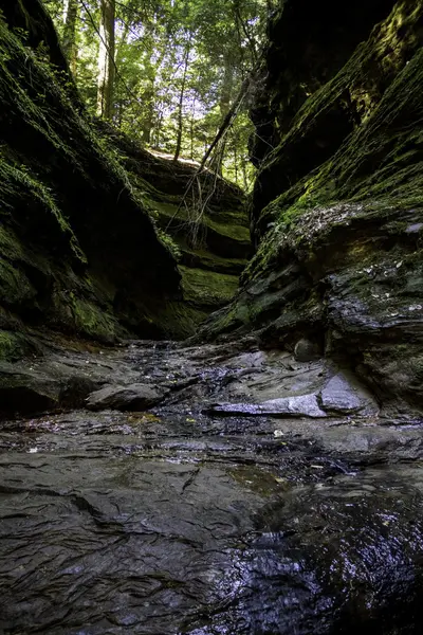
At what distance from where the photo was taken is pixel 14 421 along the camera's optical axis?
3746 mm

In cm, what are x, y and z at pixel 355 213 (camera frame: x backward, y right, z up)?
(-533, 205, 148)

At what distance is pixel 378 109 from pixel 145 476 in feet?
24.1

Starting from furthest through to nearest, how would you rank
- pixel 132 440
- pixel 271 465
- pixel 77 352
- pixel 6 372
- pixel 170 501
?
pixel 77 352
pixel 6 372
pixel 132 440
pixel 271 465
pixel 170 501

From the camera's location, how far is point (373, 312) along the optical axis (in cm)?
406

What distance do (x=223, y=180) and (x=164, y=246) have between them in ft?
19.9

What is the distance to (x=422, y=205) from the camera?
4.64 meters

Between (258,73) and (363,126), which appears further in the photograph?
(258,73)

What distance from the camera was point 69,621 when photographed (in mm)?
1297

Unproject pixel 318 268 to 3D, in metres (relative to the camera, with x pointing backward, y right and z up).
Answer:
(-5.70, 1.63, 0.75)

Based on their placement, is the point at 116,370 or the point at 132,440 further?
the point at 116,370

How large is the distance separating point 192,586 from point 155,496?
0.68 m

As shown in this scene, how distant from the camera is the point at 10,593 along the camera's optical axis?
4.56 ft

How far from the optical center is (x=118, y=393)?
4516mm

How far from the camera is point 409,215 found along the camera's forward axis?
465 centimetres

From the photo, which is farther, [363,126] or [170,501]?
[363,126]

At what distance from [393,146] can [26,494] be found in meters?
6.82

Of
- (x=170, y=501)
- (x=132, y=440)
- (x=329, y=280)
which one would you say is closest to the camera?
(x=170, y=501)

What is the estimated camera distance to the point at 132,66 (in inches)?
725

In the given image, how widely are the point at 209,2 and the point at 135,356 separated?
1262cm

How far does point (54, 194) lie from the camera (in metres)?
7.71

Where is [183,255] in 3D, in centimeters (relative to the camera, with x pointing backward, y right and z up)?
(-1509, -113, 249)

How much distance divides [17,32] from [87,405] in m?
7.44
